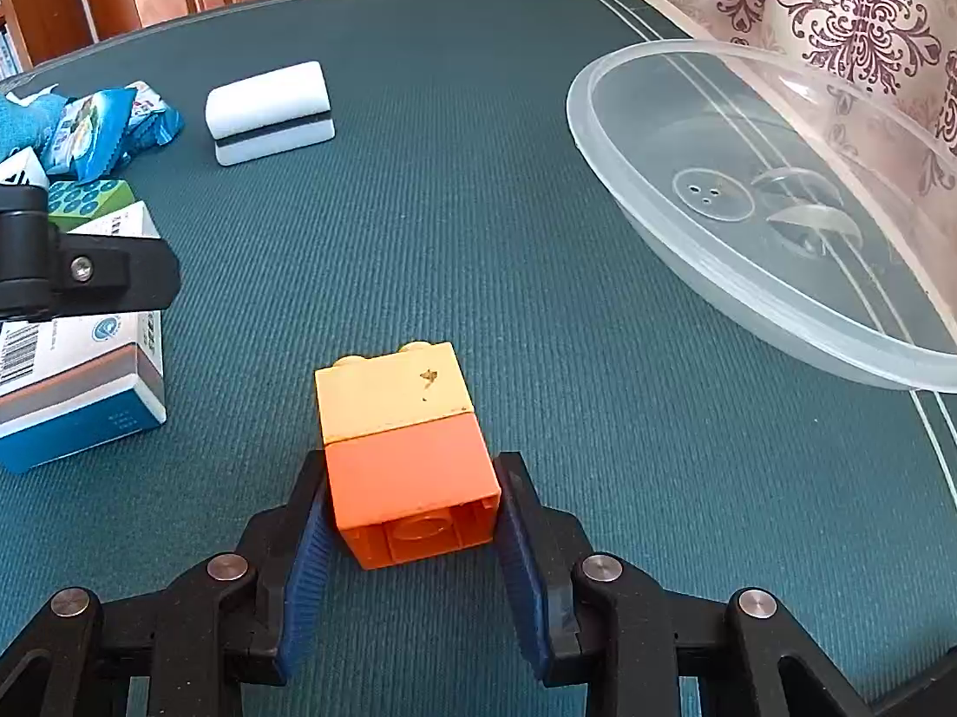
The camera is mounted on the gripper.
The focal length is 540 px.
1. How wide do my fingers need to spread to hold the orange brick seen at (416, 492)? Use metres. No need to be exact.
0.03 meters
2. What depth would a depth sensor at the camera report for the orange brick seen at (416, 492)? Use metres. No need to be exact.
0.10 meters
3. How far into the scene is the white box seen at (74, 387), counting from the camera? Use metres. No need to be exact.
0.14 meters
